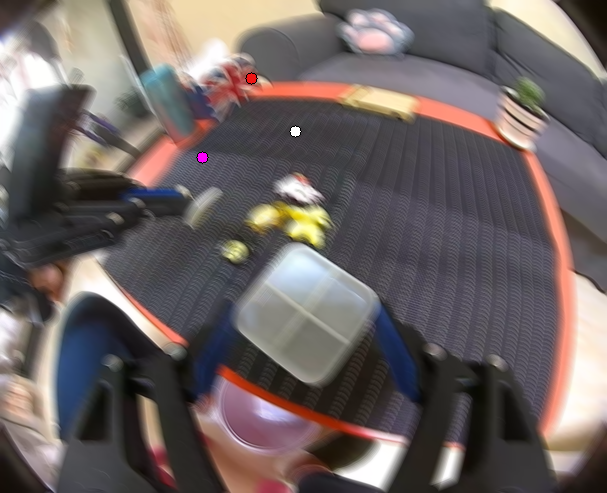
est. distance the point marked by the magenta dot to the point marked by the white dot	6 in.
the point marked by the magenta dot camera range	12 in.
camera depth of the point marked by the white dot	13 in.
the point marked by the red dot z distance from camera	17 in.
